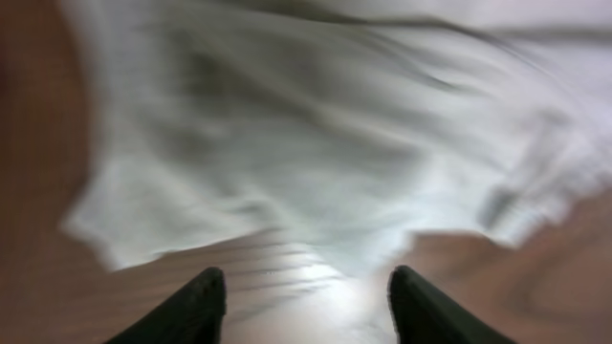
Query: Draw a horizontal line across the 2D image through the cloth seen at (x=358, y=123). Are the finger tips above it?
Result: No
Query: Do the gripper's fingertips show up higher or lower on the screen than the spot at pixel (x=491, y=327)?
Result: Higher
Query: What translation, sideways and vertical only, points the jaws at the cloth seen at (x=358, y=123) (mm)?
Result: 26 mm to the right; 25 mm up
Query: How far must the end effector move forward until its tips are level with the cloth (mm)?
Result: Around 80 mm
